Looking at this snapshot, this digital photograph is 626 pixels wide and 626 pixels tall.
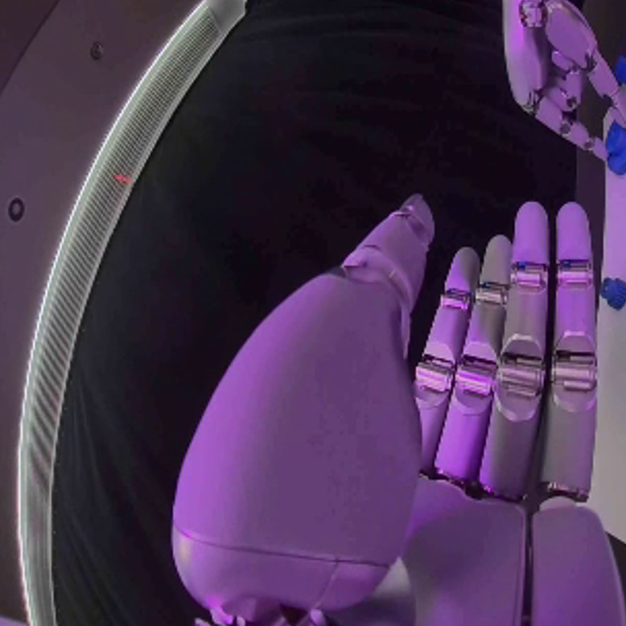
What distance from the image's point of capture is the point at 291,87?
888 mm

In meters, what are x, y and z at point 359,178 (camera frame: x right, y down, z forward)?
(0.109, -0.273, 0.668)

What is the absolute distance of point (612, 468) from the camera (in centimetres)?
11.0

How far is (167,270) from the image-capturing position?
0.857 metres

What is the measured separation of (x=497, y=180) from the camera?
1.716 ft

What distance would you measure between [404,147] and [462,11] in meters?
0.682

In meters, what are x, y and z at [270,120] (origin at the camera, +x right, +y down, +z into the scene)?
(-0.162, -0.513, 0.868)

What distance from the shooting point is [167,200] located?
965 mm

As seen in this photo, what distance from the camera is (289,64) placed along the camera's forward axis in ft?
3.103

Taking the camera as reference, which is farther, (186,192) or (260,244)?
(186,192)

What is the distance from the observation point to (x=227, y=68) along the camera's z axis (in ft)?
3.696

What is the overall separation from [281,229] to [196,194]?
0.398 metres

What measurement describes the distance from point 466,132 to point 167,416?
1.000 m

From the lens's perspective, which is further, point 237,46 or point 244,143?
point 237,46

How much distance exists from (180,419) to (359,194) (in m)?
0.653

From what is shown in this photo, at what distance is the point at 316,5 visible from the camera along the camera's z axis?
1.067 metres

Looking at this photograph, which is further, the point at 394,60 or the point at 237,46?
the point at 237,46

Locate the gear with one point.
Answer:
(620, 138)
